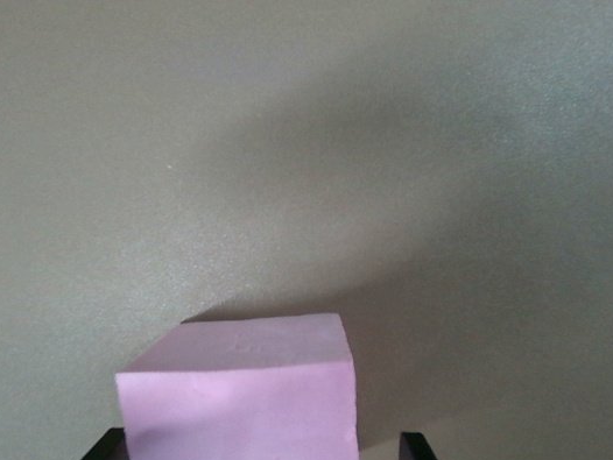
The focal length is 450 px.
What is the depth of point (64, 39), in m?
0.16
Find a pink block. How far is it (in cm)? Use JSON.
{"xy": [238, 408], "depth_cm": 11.7}
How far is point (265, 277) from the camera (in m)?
0.17
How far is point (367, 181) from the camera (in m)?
0.17
